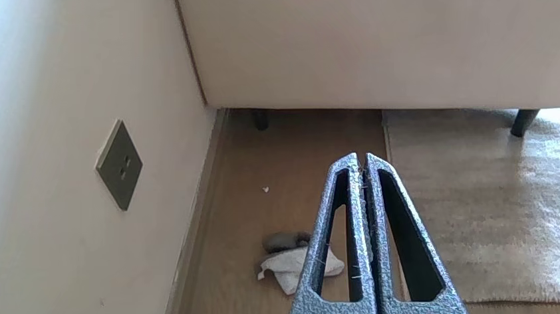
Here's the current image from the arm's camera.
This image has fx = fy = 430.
Q1. Depth check: is pixel 546,137 in front of pixel 50,120 from the camera's point of view? Return a boolean.
A1. false

Q2. Depth reading at pixel 492,248?
A2. 83.5 cm

Q3. Pick the farther one: pixel 46,73 or pixel 307,142.
A3. pixel 307,142

Q4. How far is pixel 497,248 from where the picture was taken?
A4. 83.4 cm

Q5. What's the camera's distance to pixel 223,149?
A5. 107.6 cm

